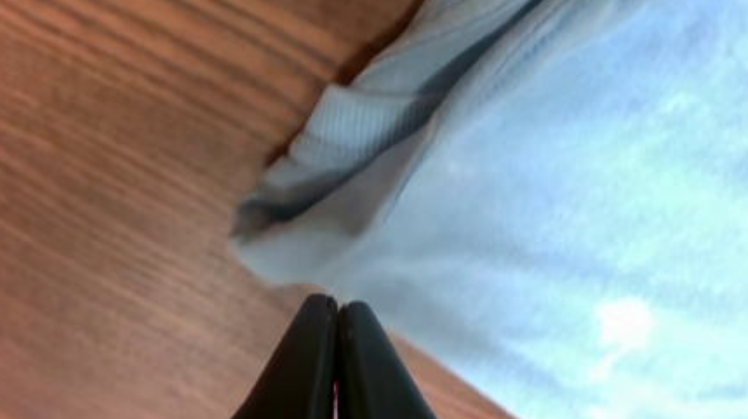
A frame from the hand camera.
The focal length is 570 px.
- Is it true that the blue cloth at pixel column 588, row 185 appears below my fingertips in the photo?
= no
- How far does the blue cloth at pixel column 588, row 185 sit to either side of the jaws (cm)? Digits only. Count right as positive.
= 6.4
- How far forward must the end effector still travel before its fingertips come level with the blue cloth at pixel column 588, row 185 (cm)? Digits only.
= 5.2
